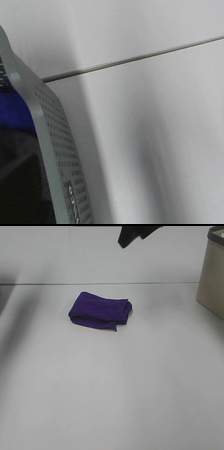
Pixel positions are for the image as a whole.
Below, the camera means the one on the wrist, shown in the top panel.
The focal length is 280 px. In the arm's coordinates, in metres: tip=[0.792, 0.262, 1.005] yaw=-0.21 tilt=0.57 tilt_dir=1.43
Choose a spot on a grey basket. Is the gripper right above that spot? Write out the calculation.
Grey basket: pixel (51, 145)
Going straight down, the gripper lands at: (148, 162)
Error right in the image ~ -0.068 m
Error up in the image ~ 0.014 m
Image right, in the arm's axes = (cos(yaw), sin(yaw)) = (cos(-0.21), sin(-0.21)) = (0.978, -0.208)
Image up, in the arm's axes = (-sin(yaw), cos(yaw)) = (0.208, 0.978)
Move = error right * image right + error up * image up = -0.068 * (0.978, -0.208) + 0.014 * (0.208, 0.978) = (-0.064, 0.028) m
New position = tip + move = (0.792, 0.262) + (-0.064, 0.028) = (0.728, 0.290) m
Length of the move = sqrt((-0.064)**2 + 0.028**2) = 0.070 m
Lined up (within 0.02 m)? 0.070 >= 0.02, so no
